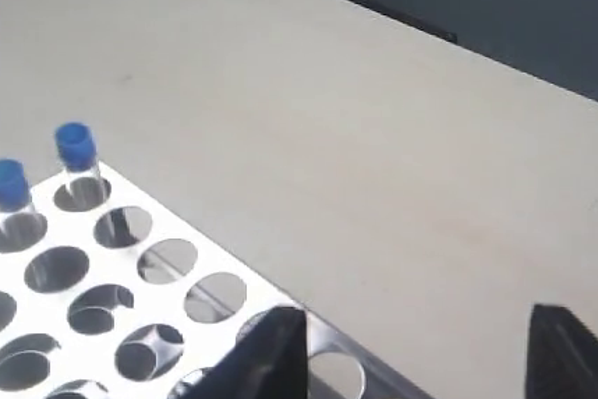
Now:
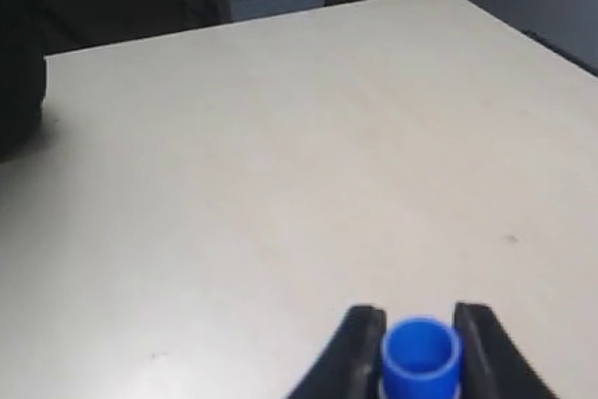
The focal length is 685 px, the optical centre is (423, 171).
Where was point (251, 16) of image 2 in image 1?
out of view
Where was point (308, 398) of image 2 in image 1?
on the gripper
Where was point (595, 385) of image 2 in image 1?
[192, 161]
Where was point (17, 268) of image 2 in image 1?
out of view
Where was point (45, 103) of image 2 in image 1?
out of view
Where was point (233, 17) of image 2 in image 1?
out of view
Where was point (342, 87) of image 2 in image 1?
out of view
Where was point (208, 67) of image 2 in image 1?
out of view
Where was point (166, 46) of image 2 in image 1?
out of view
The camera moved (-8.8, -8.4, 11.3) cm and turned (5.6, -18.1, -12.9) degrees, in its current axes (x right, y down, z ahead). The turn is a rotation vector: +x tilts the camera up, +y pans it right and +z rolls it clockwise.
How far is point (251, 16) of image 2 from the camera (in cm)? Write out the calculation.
Same point in image 1: out of view, so can't triangulate
Depth ~ 146.6 cm
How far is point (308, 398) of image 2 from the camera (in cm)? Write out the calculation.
Same point in image 1: it moves with the camera, so can't triangulate
Depth ~ 8.5 cm
